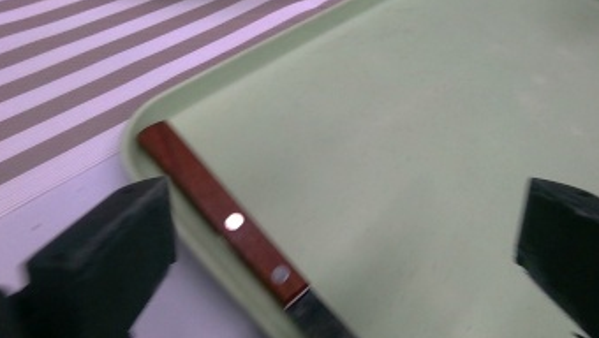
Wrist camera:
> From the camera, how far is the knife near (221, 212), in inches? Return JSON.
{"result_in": 6}
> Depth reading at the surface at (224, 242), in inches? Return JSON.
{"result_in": 6}
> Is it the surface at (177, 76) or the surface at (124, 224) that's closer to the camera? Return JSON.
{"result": "surface at (124, 224)"}
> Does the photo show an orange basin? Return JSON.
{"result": false}
